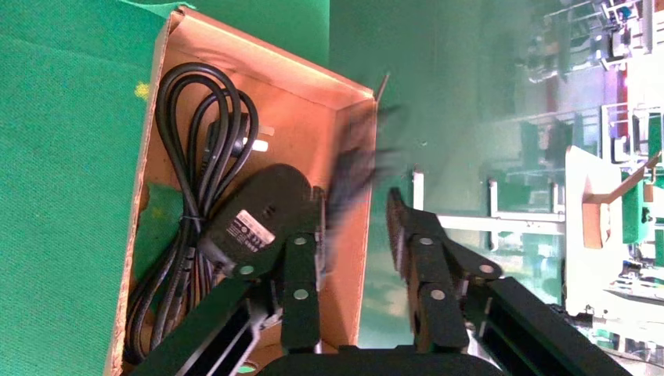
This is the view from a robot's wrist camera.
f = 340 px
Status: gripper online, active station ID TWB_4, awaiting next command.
Question: Please report the distance between the lens and the mouse @ (258, 222). I need it in millimeters.
Answer: The mouse @ (258, 222) has a depth from the camera of 250 mm.

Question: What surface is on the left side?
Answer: A green, textured surface is on the left side.

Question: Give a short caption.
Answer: Gripper over a cardboard box of black cables

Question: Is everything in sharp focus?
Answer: No, there is a dark blurred smear near the middle of the photo.

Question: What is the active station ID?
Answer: The active station ID is TWB_4.

